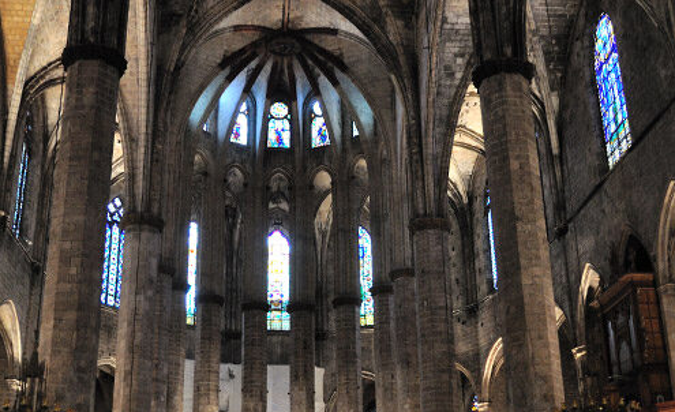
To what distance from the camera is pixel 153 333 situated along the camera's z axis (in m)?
24.3

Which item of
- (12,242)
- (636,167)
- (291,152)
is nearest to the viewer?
(636,167)

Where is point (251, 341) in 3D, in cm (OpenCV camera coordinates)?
(-327, 516, 3242)

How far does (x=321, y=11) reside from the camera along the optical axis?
30.1 metres

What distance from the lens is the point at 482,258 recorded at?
3296 cm

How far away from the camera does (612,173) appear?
23.2m

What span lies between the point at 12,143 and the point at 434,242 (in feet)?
40.9

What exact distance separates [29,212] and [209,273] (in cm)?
729

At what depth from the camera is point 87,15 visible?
55.7ft

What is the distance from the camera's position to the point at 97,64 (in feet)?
54.3

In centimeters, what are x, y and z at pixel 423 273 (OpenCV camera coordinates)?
(251, 198, 2514)

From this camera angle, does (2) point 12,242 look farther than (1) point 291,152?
No

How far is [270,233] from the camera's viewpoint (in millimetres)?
40464

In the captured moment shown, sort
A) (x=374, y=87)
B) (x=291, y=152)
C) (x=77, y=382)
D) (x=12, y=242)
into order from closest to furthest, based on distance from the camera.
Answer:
(x=77, y=382) → (x=12, y=242) → (x=374, y=87) → (x=291, y=152)

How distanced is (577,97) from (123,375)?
1535cm

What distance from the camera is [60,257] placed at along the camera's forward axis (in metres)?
14.7

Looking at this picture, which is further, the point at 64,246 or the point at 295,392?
the point at 295,392

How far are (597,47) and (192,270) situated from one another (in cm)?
2044

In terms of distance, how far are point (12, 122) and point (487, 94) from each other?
14033 mm

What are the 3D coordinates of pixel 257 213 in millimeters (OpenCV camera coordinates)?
(-3256, 317, 34793)

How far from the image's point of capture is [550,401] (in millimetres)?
14436

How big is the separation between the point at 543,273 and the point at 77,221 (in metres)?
8.24

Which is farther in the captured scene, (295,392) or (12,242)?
(295,392)
